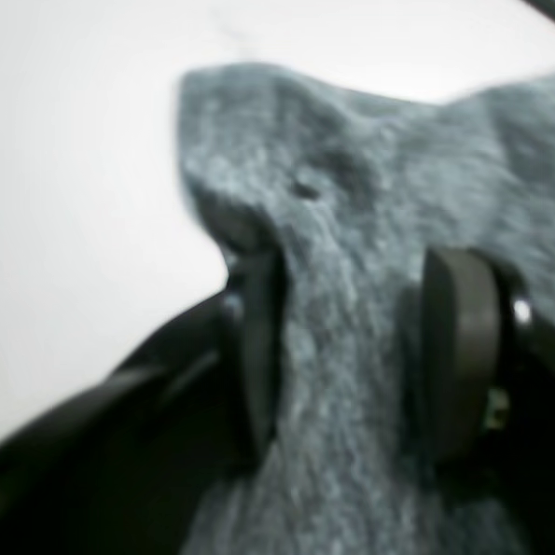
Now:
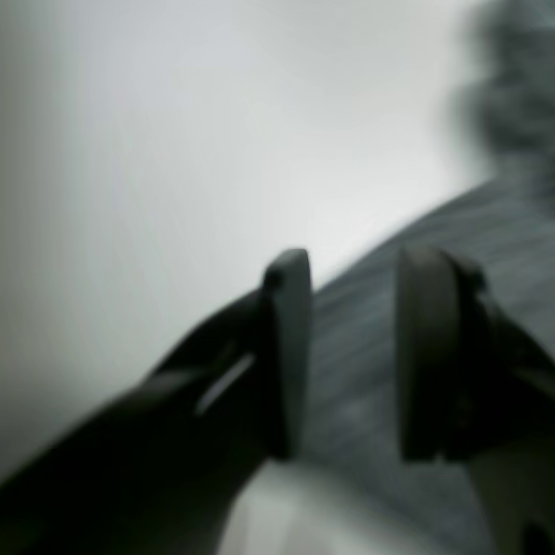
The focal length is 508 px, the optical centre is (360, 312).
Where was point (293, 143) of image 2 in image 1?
out of view
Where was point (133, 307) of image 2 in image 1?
out of view
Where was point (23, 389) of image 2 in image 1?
out of view
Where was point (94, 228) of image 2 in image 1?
out of view
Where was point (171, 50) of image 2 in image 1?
out of view
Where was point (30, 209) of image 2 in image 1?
out of view
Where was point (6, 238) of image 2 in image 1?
out of view
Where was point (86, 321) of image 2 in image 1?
out of view
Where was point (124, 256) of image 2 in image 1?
out of view
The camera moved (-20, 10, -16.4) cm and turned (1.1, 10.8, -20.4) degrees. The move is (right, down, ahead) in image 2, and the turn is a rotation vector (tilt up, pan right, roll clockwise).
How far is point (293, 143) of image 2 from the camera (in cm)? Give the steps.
In image 1: out of view, so can't triangulate
Depth by eye ≈ 20.0 cm
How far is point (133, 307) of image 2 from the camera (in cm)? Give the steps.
In image 1: out of view, so can't triangulate
Depth by eye ≈ 16.2 cm
